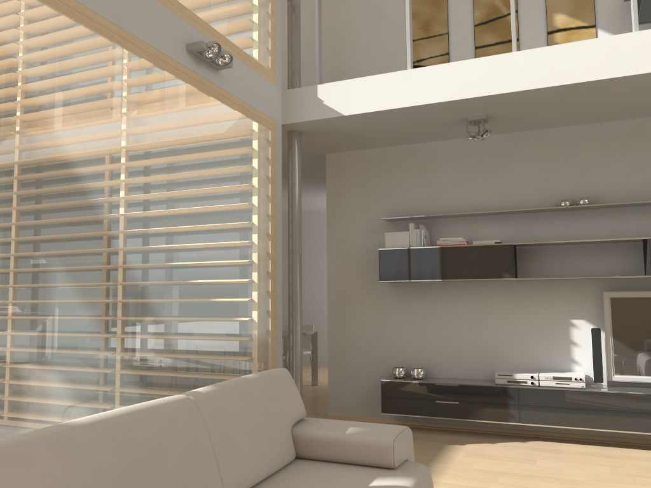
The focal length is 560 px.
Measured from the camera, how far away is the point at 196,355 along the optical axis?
360 centimetres

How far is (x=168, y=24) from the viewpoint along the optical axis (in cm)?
348

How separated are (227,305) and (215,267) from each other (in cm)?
30

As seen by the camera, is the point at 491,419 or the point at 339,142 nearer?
the point at 491,419

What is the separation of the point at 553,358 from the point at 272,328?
2.44 m

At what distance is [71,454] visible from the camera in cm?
164

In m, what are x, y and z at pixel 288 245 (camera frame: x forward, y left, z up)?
(4.96, 0.32, -0.01)

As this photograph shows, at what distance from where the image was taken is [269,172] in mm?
4608

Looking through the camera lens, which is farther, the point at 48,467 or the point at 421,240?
the point at 421,240

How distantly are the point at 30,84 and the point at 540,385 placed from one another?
4209mm

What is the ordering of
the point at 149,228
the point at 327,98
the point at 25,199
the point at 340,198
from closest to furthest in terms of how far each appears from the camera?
1. the point at 25,199
2. the point at 149,228
3. the point at 327,98
4. the point at 340,198

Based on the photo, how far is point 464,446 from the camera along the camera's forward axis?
4.57 meters

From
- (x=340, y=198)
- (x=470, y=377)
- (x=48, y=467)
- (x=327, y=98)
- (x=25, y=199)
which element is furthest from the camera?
(x=340, y=198)

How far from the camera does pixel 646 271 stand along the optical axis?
179 inches

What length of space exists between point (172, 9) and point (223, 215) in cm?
136

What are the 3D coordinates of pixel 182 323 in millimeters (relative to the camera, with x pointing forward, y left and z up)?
(3473, 883, -491)

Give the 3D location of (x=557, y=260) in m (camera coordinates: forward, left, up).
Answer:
(4.93, -2.03, -0.15)

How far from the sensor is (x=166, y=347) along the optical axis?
131 inches

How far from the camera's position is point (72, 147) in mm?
2749

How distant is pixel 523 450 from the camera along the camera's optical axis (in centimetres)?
443

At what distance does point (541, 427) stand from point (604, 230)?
1776 mm

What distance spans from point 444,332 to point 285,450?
2.93 m

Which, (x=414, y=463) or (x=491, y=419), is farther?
(x=491, y=419)
